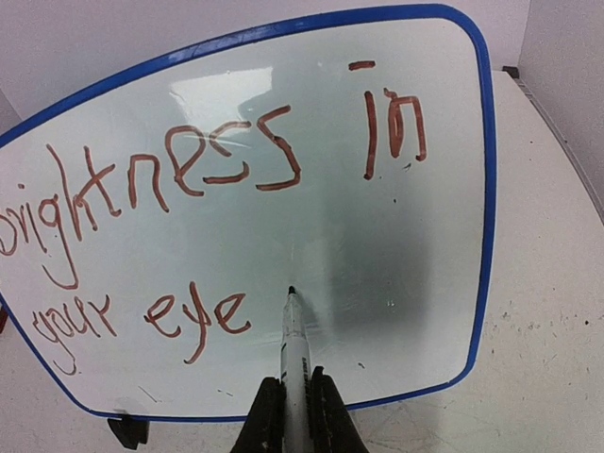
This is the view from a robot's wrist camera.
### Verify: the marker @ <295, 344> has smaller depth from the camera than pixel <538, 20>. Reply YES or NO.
YES

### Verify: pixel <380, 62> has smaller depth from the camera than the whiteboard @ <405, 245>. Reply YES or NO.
YES

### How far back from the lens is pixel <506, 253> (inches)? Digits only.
9.9

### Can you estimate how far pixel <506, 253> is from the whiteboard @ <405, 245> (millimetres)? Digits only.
183

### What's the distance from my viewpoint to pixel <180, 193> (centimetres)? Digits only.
12.8

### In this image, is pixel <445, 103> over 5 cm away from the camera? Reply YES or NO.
YES

